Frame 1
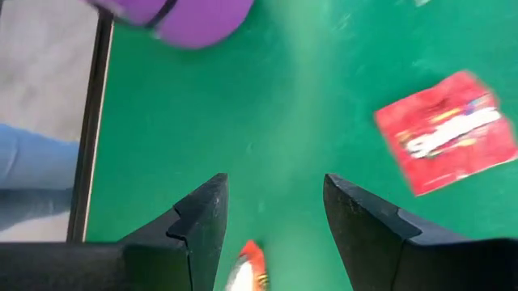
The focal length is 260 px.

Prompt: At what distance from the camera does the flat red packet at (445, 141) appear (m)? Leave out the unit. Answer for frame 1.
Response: 0.198

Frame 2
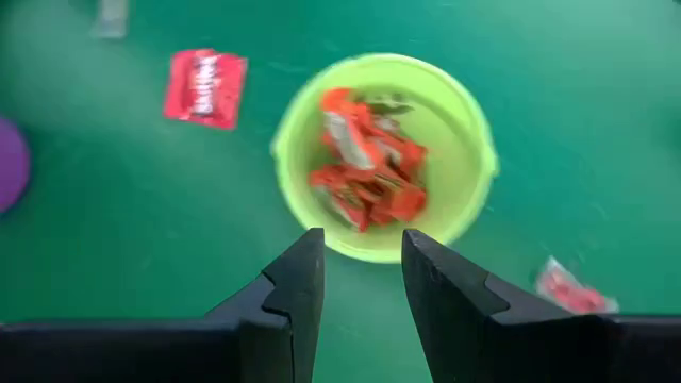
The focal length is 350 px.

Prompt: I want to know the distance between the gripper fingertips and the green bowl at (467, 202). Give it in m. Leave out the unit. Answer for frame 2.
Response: 0.153

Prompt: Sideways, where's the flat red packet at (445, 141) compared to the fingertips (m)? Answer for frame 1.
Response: right 0.132

